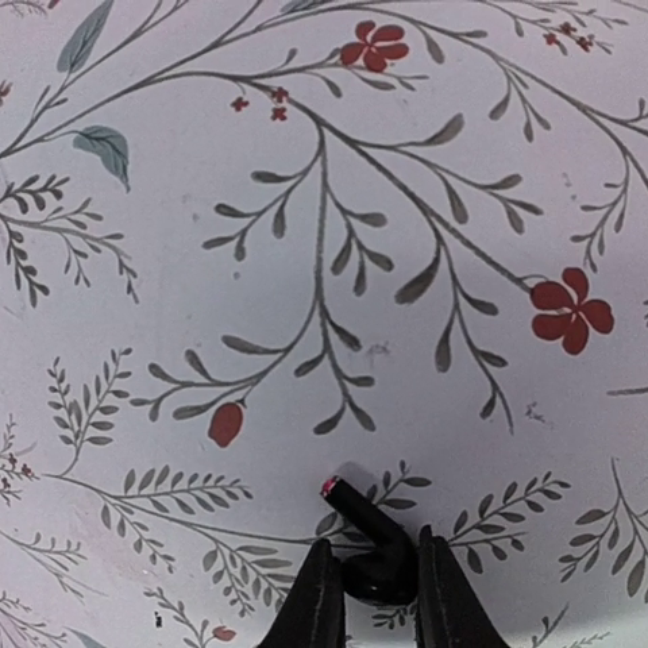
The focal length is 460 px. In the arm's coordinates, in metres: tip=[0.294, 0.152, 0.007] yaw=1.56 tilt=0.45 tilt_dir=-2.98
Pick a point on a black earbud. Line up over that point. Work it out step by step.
Black earbud: at (375, 564)
Spot straight below the gripper: (381, 552)
Gap right in the image: about 0.000 m
Gap up in the image: about 0.002 m
Image right, in the arm's axes = (cos(yaw), sin(yaw)) = (cos(1.56), sin(1.56)) = (0.011, 1.000)
Image up, in the arm's axes = (-sin(yaw), cos(yaw)) = (-1.000, 0.011)
Move = gap right * image right + gap up * image up = 0.000 * (0.011, 1.000) + 0.002 * (-1.000, 0.011) = (-0.002, 0.000) m
Target = tip + move = (0.294, 0.152) + (-0.002, 0.000) = (0.292, 0.152) m
Distance to move = sqrt((-0.002)^2 + 0.000^2) = 0.002 m
Lined up already (within 0.02 m)? 0.002 < 0.02, so yes
